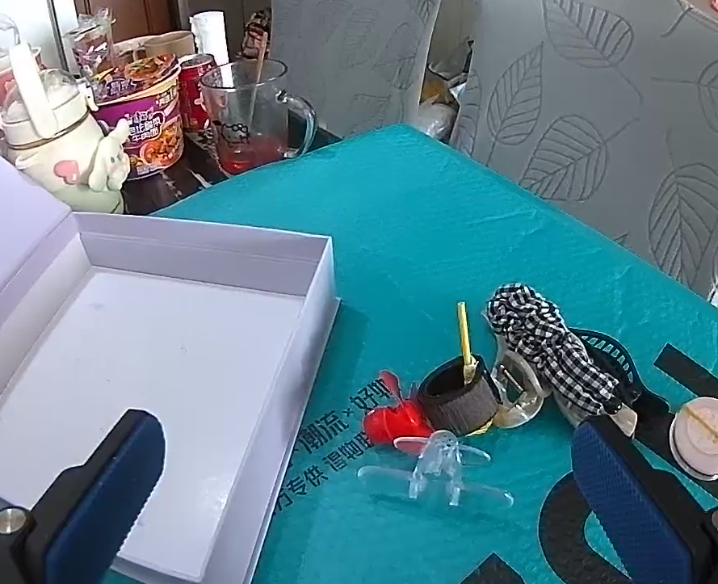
Question: Say whether the point at <434, 340> sits closer to the lens than the point at <500, 40> does.
Answer: Yes.

Question: Which of the point at <512, 33> and the point at <456, 560> is the camera farther from?
Answer: The point at <512, 33>.

Question: How far would I have to move to get from the point at <161, 16> to the point at <456, 560> in a straight line in mm?
Answer: 4150 mm.

Question: The point at <484, 581> to the point at <512, 33>, how far in mm?
Answer: 546 mm.

Question: How much is the distance from the point at <434, 340> to the point at <500, 40> in mm?
Answer: 395 mm.

Question: Seen from the camera, which is farther off, the point at <161, 16> or the point at <212, 151>?
Answer: The point at <161, 16>.

